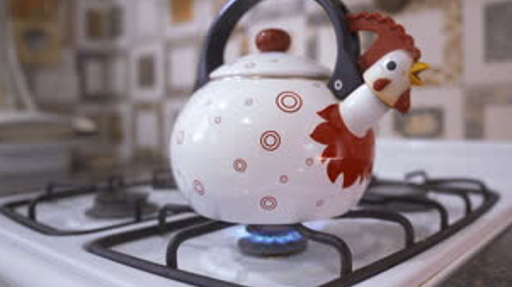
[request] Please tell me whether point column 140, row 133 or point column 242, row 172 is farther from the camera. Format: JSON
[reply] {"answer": "point column 140, row 133"}
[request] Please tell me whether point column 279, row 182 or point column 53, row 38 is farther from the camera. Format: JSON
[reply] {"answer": "point column 53, row 38"}
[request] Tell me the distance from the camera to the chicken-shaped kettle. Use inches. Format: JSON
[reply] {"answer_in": 18.5}
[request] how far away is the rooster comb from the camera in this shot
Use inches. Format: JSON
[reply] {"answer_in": 18.9}
